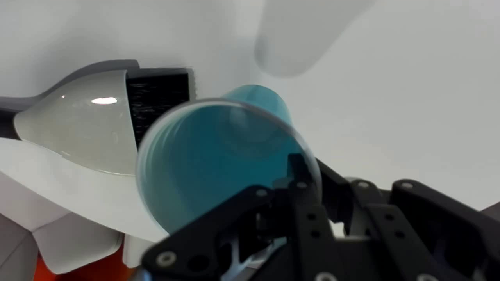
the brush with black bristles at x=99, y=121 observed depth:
12 inches
